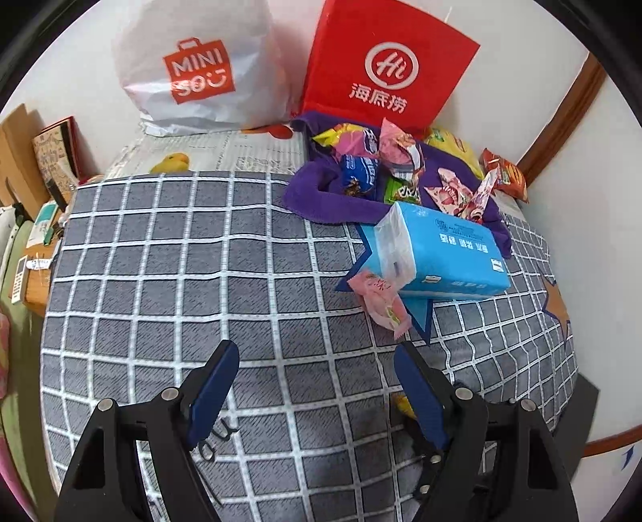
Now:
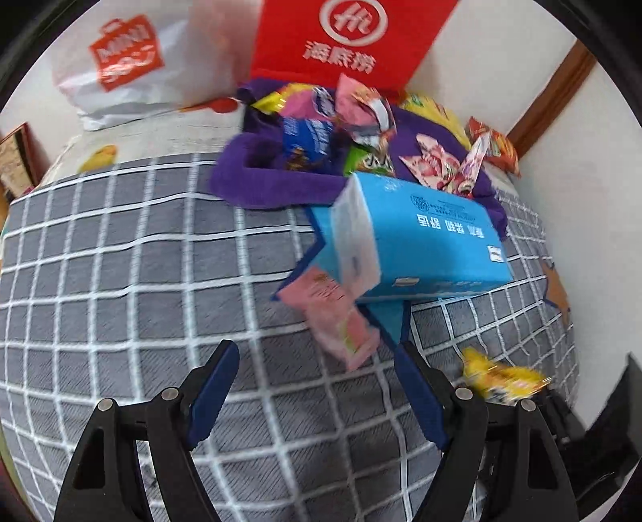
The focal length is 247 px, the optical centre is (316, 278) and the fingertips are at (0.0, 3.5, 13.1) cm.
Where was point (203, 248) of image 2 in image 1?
[281, 248]
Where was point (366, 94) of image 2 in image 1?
[404, 140]
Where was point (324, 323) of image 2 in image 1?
[376, 305]
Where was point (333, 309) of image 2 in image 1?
[383, 295]
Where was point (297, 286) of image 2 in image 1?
[358, 278]
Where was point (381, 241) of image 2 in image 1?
[415, 251]
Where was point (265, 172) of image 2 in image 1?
[331, 195]
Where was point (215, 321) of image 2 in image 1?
[293, 302]
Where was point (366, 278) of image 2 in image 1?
[405, 275]
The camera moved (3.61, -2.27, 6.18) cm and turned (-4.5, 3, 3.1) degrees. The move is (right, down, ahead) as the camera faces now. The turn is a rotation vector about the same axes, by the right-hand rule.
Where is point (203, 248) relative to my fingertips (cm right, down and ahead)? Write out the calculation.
Same point in image 1: (281, 248)
Lens distortion: too large to triangulate
Depth by eye ≈ 16.8 cm
Right of the camera ≈ -8.3 cm
Down from the camera ≈ -2.2 cm
From the fingertips = (right, down, depth) - fingertips = (-8.3, -2.2, 16.8) - (0.0, 3.5, 13.1) = (-8.3, -5.7, 3.7) cm
Would closing now pinch that exact spot? no
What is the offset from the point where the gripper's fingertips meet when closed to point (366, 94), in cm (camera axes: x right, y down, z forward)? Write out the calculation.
Same point in image 1: (404, 140)
Lens distortion: too large to triangulate
Depth by eye ≈ 16.4 cm
Right of the camera ≈ 4.3 cm
Down from the camera ≈ -15.7 cm
From the fingertips = (right, down, depth) - fingertips = (4.3, -15.7, 16.4) - (0.0, 3.5, 13.1) = (4.3, -19.2, 3.3) cm
Would closing now pinch that exact spot? no
